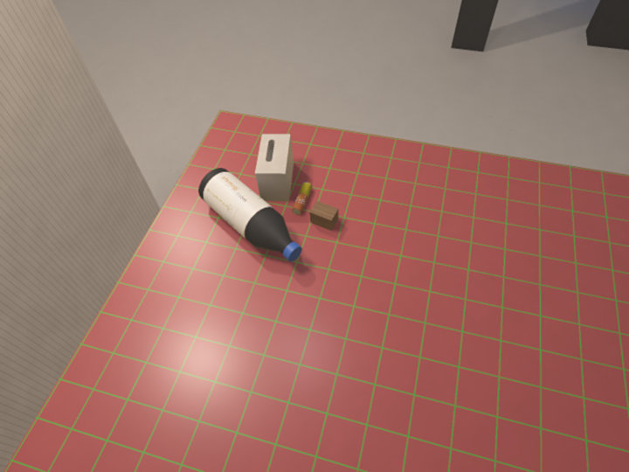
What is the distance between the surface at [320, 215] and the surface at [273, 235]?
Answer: 9.8 cm
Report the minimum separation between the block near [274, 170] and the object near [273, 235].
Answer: 1.4 cm
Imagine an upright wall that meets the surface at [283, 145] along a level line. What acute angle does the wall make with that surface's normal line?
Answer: 1 degree
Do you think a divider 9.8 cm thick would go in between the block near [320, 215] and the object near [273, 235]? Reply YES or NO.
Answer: NO
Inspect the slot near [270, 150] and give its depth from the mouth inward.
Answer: 2.3 cm
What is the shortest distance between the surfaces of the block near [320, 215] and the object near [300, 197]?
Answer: 2.2 cm
